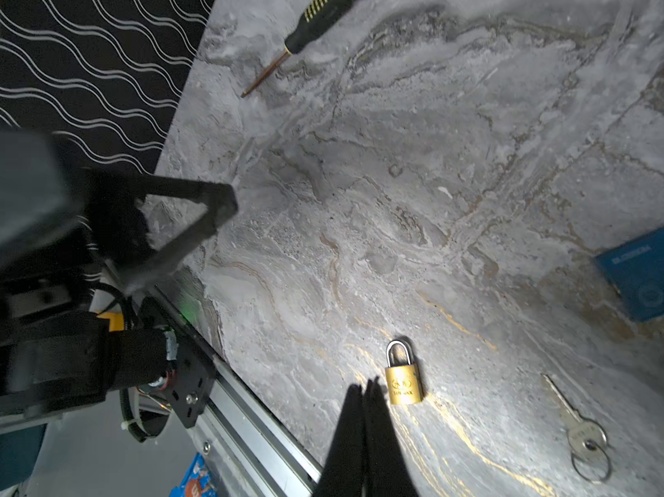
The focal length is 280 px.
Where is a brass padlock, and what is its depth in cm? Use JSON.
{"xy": [404, 386], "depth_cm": 20.5}
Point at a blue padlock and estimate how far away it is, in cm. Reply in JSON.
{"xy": [651, 269], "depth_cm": 14.7}
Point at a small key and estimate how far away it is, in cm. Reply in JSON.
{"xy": [585, 431], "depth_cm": 16.0}
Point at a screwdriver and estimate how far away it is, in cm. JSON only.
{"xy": [313, 16], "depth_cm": 31.0}
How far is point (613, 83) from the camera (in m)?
0.180
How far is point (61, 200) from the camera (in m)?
0.059
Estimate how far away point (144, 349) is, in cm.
33.0
